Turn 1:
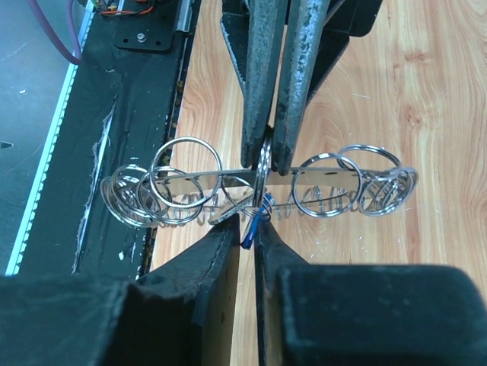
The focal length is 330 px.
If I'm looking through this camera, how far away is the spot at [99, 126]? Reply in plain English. Along the camera's viewing axis, the spot at [99, 126] is 37.4 cm out.
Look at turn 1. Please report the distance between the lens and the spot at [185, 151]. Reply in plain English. The estimated depth of the spot at [185, 151] from the camera is 36.6 cm.
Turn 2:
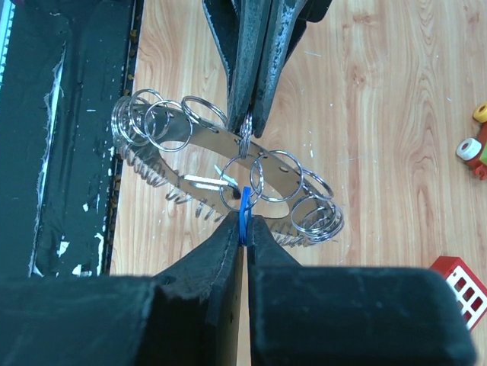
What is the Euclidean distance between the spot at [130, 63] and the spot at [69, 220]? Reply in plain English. As the crow flies, the spot at [130, 63] to the spot at [69, 220] is 18.4 cm.
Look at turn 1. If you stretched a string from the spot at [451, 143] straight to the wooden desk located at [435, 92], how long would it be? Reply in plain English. Taking depth into account, the spot at [451, 143] and the wooden desk located at [435, 92] are 6.9 cm apart.
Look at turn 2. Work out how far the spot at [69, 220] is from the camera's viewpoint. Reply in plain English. The camera depth at the spot at [69, 220] is 33.6 cm.
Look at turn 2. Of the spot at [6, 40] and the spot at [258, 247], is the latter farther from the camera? no
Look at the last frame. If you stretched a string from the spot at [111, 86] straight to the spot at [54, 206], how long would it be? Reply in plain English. From the spot at [111, 86] to the spot at [54, 206] it is 14.2 cm.
